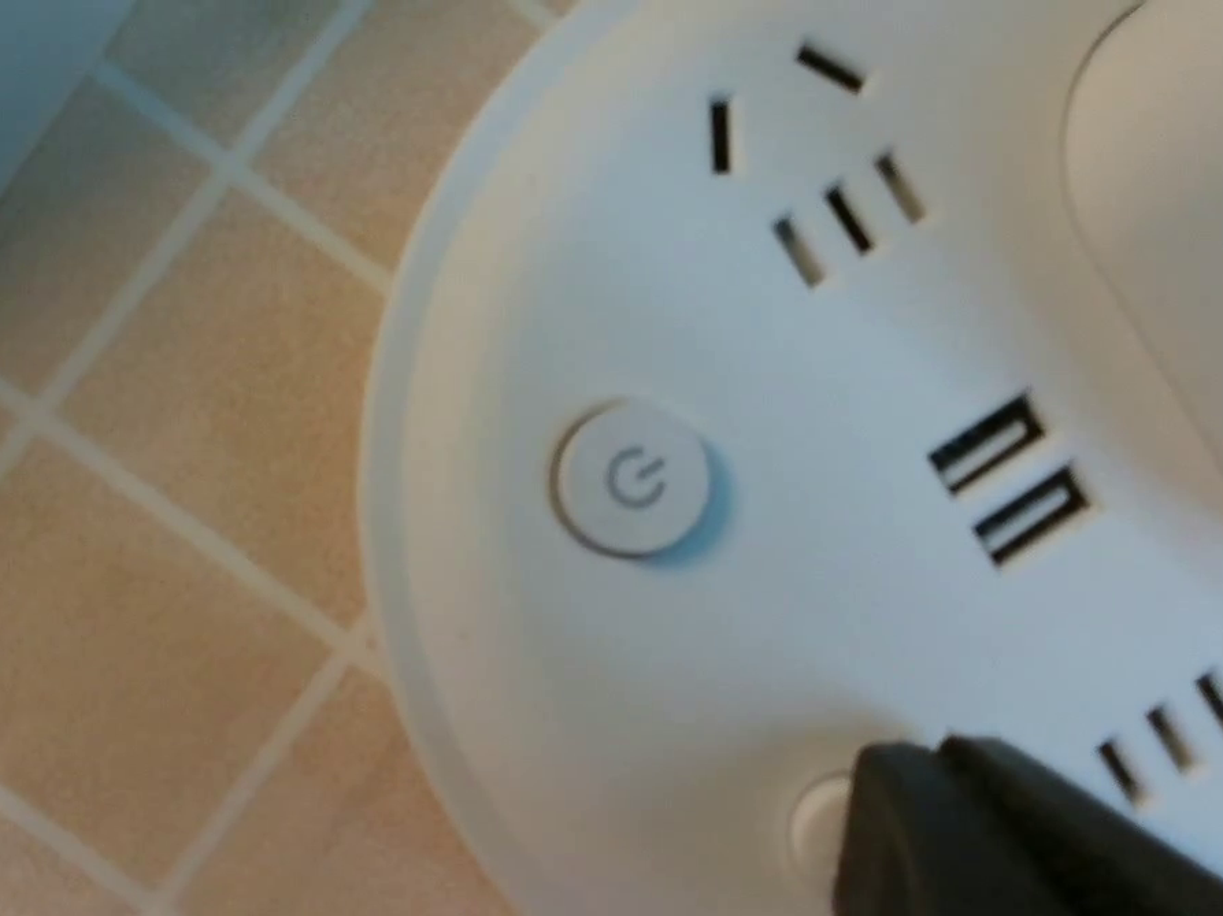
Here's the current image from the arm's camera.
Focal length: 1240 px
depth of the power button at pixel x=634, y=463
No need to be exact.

5 inches

